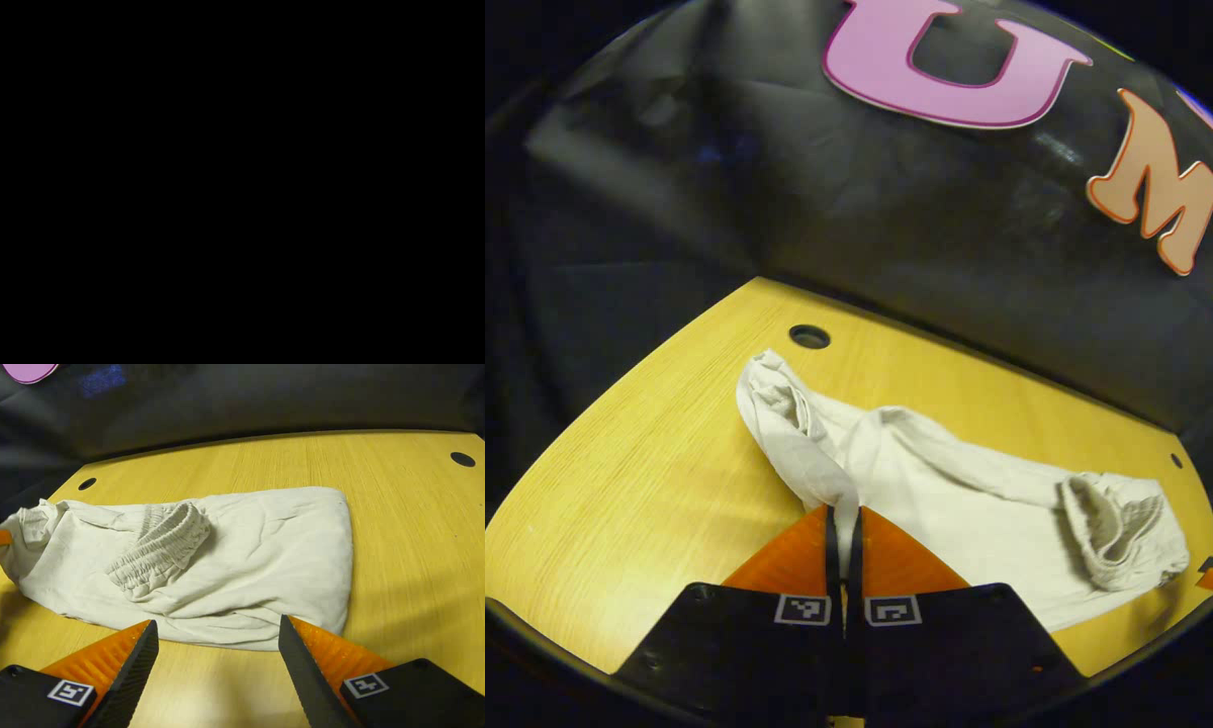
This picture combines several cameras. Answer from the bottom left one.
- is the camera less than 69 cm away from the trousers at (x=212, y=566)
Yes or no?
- Yes.
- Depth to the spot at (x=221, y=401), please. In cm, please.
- 45.3 cm.
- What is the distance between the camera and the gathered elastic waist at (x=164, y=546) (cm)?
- 27.8 cm.
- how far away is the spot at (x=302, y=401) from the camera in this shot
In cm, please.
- 43.3 cm.
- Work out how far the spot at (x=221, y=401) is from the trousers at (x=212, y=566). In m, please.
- 0.398 m.
